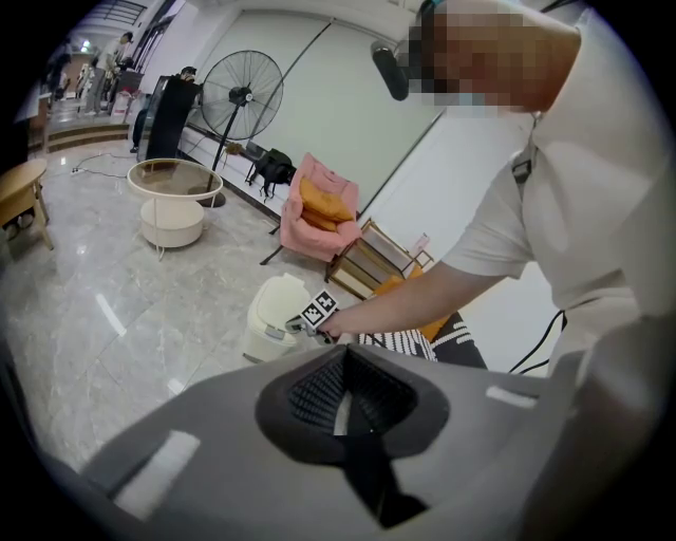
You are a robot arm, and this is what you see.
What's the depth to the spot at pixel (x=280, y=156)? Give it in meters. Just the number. 1.51
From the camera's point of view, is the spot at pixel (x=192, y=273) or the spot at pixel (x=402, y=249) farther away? spot at pixel (x=402, y=249)
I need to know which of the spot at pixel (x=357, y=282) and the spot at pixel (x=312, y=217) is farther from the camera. spot at pixel (x=357, y=282)
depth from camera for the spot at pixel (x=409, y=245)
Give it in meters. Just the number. 1.64
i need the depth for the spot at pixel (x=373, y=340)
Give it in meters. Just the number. 0.86
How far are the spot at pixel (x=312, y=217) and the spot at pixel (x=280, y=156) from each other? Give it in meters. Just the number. 0.99
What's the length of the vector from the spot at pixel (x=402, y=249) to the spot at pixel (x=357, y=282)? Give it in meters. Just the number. 0.55
